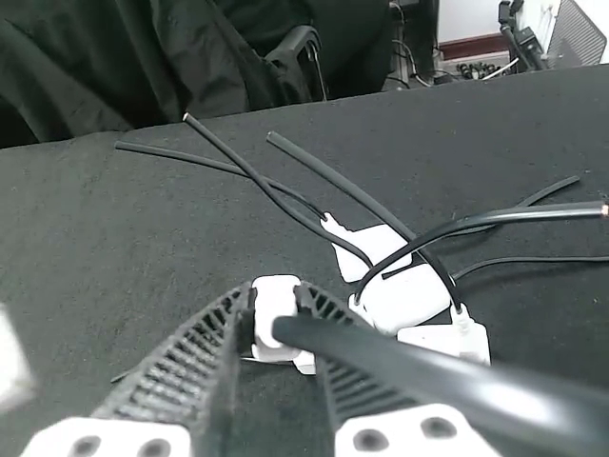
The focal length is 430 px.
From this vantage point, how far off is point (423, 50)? The camera is 1473 mm from point (423, 50).
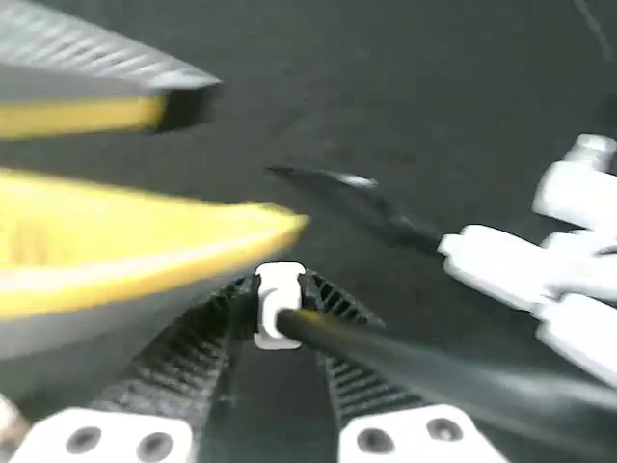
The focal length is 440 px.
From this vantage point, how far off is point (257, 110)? The camera is 306 mm from point (257, 110).
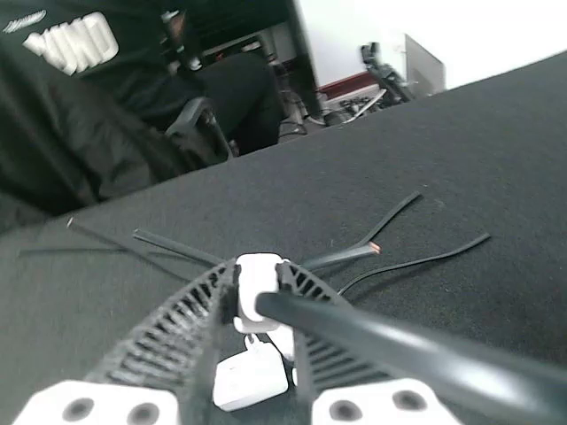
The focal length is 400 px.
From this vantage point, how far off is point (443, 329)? The camera is 267 mm from point (443, 329).
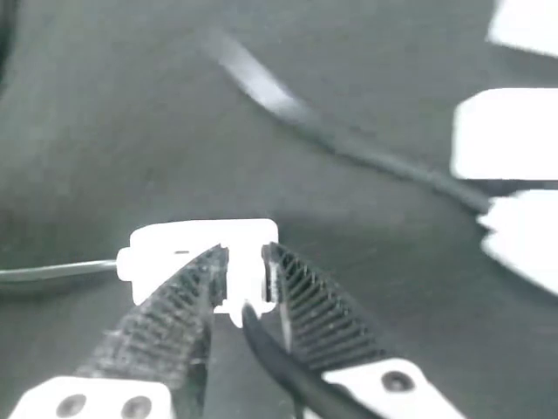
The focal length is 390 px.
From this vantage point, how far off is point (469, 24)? The camera is 145 mm from point (469, 24).
